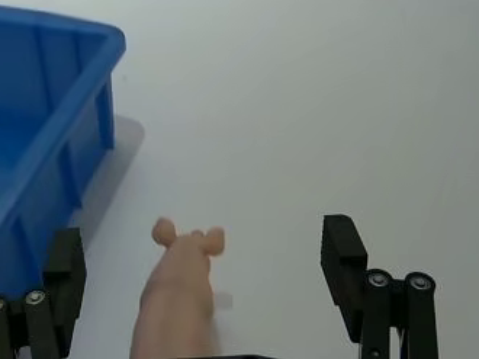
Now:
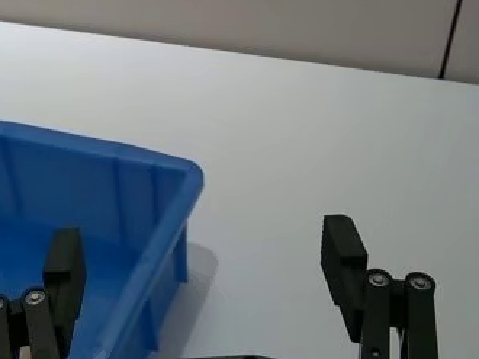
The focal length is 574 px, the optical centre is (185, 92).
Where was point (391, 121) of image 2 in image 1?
[322, 6]
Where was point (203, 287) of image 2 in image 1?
[129, 154]
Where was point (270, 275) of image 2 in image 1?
[196, 143]
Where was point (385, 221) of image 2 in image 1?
[310, 94]
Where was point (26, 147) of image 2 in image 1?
out of view
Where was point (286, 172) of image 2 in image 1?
[217, 52]
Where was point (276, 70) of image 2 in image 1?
out of view
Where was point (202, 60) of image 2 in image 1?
out of view
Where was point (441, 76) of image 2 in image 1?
out of view
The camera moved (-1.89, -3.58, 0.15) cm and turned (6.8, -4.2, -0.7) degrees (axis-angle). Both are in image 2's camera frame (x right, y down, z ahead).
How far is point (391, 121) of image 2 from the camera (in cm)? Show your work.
In image 1: (322, 6)
Lens distortion: small
Without the rotation = (322, 6) rotated by (-6.8, 4.2, 0.7) degrees = (366, 76)
Shift in y = 76 - 121 = -45 px
Pixels from centre = 76 - 92 = -16 px
Depth = (focal length * move down - pixels from centre * move ahead) / shift = (574 * (-3.58) - (-16) * 0.15) / (-45) = (-2054.92 - (-2.4)) / (-45) = -2052.52 / (-45) = 45.6 cm
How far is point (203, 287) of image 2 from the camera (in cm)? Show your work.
In image 1: (129, 154)
Lens distortion: small
Without the rotation = (129, 154) rotated by (-6.8, 4.2, 0.7) degrees = (169, 223)
Shift in y = 223 - 287 = -64 px
Pixels from centre = 223 - 92 = 131 px
Depth = (focal length * move down - pixels from centre * move ahead) / shift = (574 * (-3.58) - 131 * 0.15) / (-64) = (-2054.92 - 19.65) / (-64) = -2074.57 / (-64) = 32.4 cm
